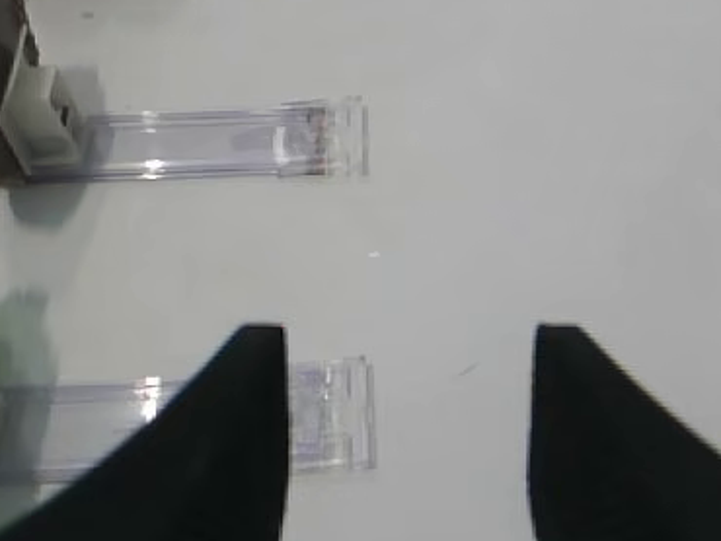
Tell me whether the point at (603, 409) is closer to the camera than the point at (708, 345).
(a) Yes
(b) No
a
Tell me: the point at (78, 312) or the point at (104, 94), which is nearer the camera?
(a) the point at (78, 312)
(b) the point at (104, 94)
a
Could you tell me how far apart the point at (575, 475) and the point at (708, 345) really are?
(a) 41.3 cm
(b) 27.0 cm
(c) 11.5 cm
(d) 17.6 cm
b
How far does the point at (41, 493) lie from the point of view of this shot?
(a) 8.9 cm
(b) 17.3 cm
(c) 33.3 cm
c
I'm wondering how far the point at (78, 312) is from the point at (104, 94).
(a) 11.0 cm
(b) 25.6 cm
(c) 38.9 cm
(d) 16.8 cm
a
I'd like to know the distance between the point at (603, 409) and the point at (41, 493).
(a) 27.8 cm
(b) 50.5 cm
a
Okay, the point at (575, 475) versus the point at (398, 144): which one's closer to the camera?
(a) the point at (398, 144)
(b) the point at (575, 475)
b
